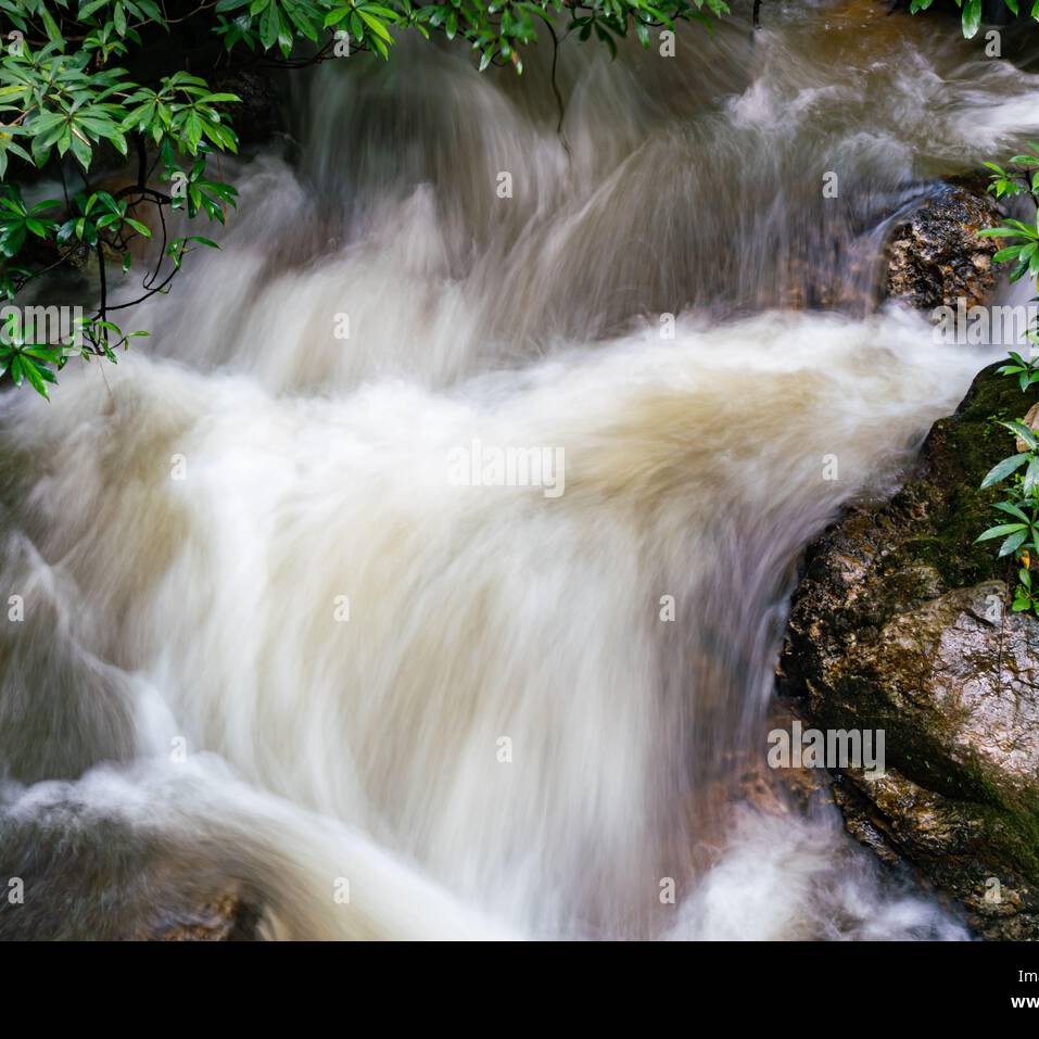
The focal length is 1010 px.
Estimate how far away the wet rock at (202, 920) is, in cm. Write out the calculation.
Edges: (154, 932), (255, 931)
Physical size: about 31.8 cm
Apparent size = sqrt((255 - 154)^2 + (932 - 931)^2) = 101 px
Depth = focal length * physical size / apparent size = 1010 * 31.8 / 101 = 318.0 cm
